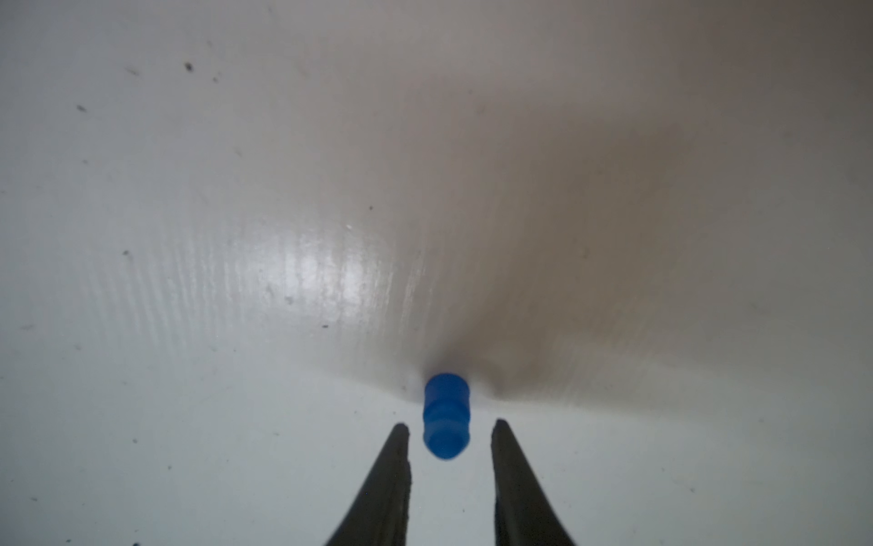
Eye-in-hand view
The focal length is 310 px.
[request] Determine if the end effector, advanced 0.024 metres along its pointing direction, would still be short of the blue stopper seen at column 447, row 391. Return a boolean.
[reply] false
